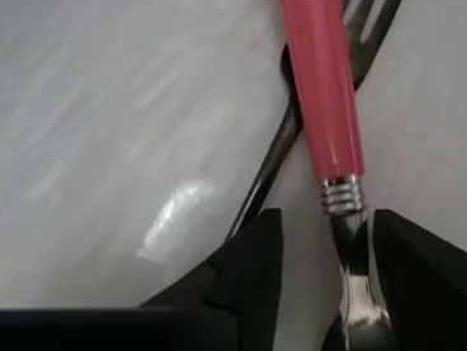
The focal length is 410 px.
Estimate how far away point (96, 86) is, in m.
0.13
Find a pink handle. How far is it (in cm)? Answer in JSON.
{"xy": [325, 127], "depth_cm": 11.1}
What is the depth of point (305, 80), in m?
0.11
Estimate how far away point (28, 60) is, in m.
0.13
